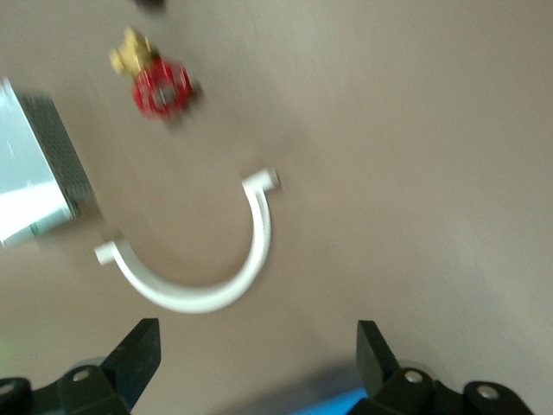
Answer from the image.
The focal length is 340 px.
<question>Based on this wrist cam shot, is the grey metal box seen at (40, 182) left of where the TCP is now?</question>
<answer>Yes.</answer>
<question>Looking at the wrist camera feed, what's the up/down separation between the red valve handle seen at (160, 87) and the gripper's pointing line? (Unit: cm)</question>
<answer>Up by 15.3 cm.</answer>
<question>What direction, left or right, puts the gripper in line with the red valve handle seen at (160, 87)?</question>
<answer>Left.</answer>
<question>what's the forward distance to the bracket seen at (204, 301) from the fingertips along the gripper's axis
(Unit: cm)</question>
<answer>About 15.0 cm.</answer>
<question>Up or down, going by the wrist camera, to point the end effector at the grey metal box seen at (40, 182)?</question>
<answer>Up.</answer>
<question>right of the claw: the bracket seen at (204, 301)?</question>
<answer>No.</answer>
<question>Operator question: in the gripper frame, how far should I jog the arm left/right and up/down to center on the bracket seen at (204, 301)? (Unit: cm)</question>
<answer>Left by 6.1 cm / down by 3.7 cm.</answer>
